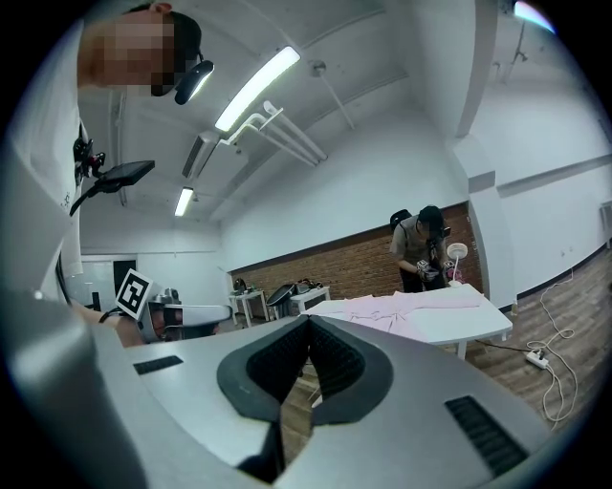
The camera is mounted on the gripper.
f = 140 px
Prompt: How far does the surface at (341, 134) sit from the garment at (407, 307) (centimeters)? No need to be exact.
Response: Around 253cm, point to point.

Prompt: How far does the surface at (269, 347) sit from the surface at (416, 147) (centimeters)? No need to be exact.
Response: Around 237cm, point to point.

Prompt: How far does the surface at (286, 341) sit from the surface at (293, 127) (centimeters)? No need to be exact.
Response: Around 213cm, point to point.

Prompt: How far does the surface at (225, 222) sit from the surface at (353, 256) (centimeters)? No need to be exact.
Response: Around 389cm, point to point.

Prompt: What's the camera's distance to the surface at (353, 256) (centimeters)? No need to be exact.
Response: It's roughly 207cm from the lens.

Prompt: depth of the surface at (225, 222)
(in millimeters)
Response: 4049mm, roughly.

